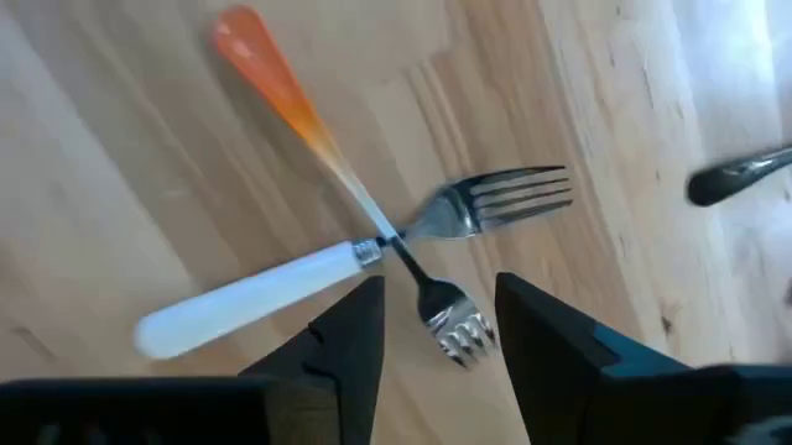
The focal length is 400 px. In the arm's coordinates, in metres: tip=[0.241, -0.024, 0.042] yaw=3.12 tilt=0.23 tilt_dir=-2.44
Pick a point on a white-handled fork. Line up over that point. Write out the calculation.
White-handled fork: at (309, 278)
Spot straight below the gripper: (405, 240)
Gap right in the image ≈ -0.038 m
Gap up in the image ≈ -0.012 m
Image right, in the arm's axes = (cos(yaw), sin(yaw)) = (cos(3.12), sin(3.12)) = (-1.000, 0.022)
Image up, in the arm's axes = (-sin(yaw), cos(yaw)) = (-0.022, -1.000)
Move = gap right × image right + gap up × image up = -0.038 × (-1.000, 0.022) + (-0.012) × (-0.022, -1.000) = (0.038, 0.011) m
Goal = tip + move = (0.241, -0.024) + (0.038, 0.011) = (0.279, -0.013) m
Length of the move = √(0.038² + 0.011²) = 0.040 m
Lined up already (within 0.02 m)? 0.040 ≥ 0.02, so no
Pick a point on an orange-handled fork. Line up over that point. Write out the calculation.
Orange-handled fork: at (324, 147)
Spot straight below the gripper: (405, 240)
Gap right in the image ≈ -0.031 m
Gap up in the image ≈ 0.037 m
Image right, in the arm's axes = (cos(yaw), sin(yaw)) = (cos(3.12), sin(3.12)) = (-1.000, 0.022)
Image up, in the arm's axes = (-sin(yaw), cos(yaw)) = (-0.022, -1.000)
Move = gap right × image right + gap up × image up = -0.031 × (-1.000, 0.022) + 0.037 × (-0.022, -1.000) = (0.030, -0.038) m
Goal = tip + move = (0.241, -0.024) + (0.030, -0.038) = (0.271, -0.062) m
Length of the move = √(0.030² + (-0.038)²) = 0.048 m
Lined up already (within 0.02 m)? 0.048 ≥ 0.02, so no
